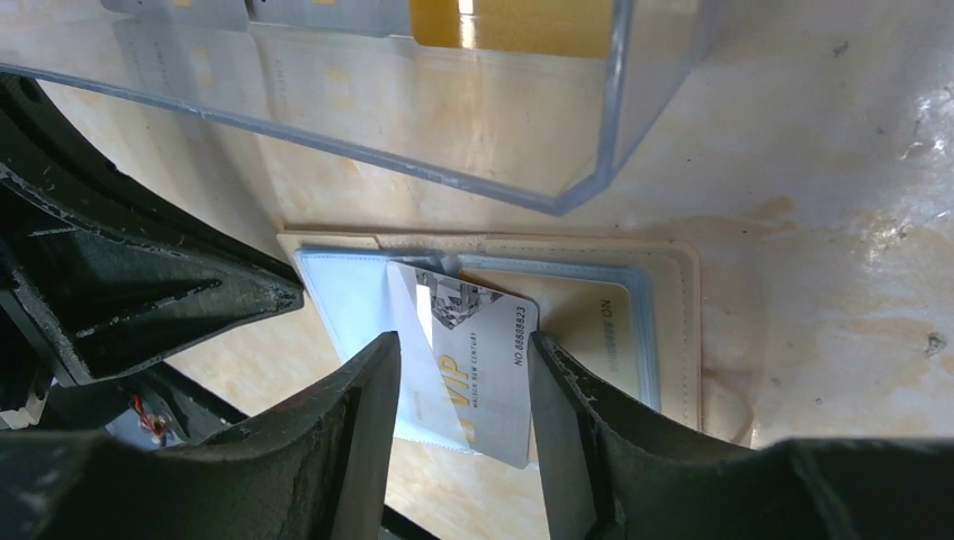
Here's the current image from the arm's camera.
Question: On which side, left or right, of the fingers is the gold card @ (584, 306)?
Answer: right

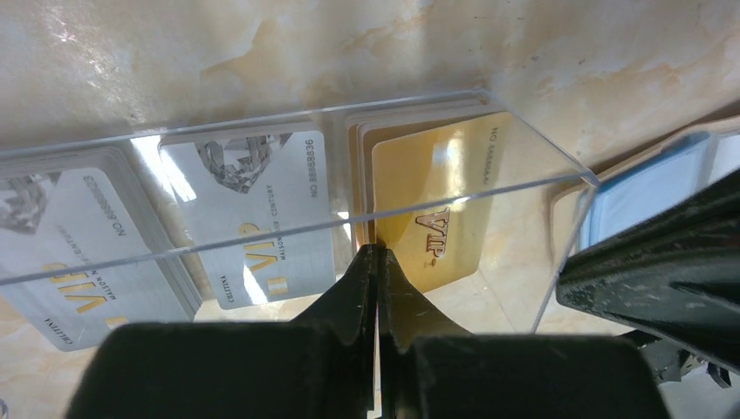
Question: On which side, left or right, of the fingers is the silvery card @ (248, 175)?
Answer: left

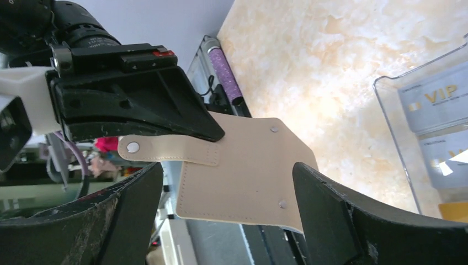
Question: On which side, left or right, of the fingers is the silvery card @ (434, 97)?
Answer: right

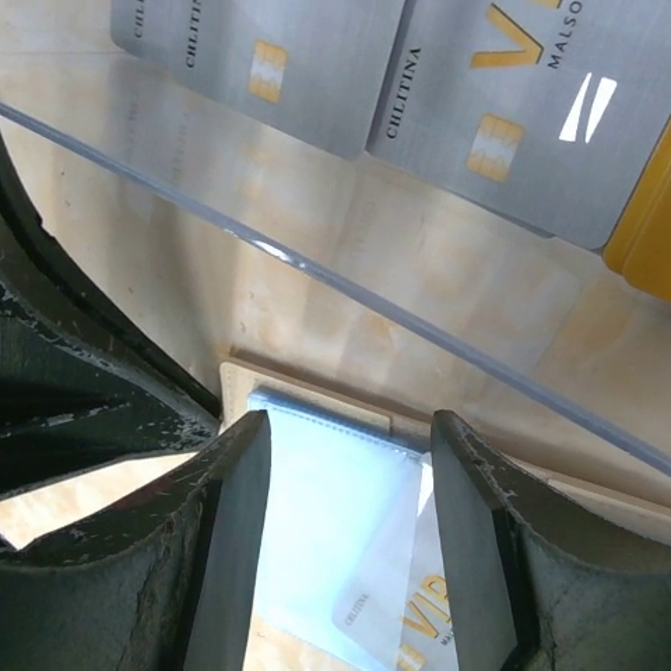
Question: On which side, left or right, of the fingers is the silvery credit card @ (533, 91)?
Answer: right

